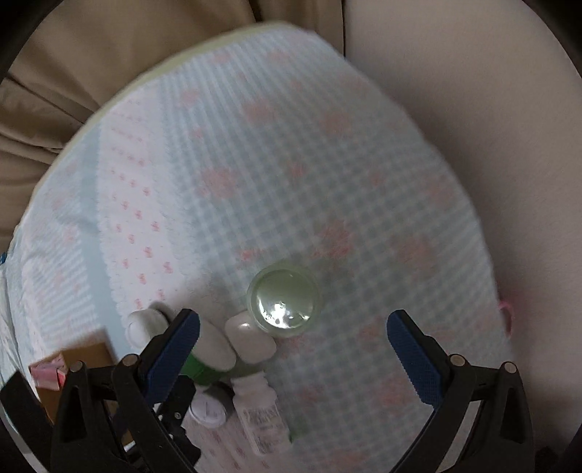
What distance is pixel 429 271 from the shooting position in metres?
0.216

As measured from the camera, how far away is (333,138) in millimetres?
250

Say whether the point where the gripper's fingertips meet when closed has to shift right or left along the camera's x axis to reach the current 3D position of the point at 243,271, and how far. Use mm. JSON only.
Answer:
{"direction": "left", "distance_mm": 54}

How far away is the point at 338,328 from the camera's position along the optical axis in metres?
0.221

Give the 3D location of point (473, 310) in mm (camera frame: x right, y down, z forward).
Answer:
(229, 81, 201)

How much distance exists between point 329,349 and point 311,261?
9.8 cm

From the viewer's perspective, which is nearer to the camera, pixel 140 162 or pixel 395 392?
pixel 395 392

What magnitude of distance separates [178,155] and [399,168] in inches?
11.76

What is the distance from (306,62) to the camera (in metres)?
0.276

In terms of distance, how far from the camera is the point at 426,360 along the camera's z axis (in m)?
0.066

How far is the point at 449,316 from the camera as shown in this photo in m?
0.205

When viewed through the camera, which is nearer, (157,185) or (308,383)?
(308,383)

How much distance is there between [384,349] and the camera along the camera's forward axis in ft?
0.689

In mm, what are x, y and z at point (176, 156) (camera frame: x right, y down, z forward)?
(-165, -129, 271)

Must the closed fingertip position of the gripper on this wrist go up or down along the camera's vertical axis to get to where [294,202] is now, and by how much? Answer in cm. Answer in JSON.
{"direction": "up", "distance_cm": 8.5}

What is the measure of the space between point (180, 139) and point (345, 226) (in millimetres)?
265

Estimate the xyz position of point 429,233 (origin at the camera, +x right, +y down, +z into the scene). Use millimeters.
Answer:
(159, -14, 222)

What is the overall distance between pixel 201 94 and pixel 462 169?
52.3 centimetres

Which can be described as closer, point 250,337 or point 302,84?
point 250,337

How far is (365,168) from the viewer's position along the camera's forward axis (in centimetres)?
24.0

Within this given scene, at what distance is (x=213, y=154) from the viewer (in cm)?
26.4

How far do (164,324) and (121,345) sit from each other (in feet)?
0.444

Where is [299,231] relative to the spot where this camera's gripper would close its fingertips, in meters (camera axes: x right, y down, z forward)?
(0.008, -0.053, 0.109)

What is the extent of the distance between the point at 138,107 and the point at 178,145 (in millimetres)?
190

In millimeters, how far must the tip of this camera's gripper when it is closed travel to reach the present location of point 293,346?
119
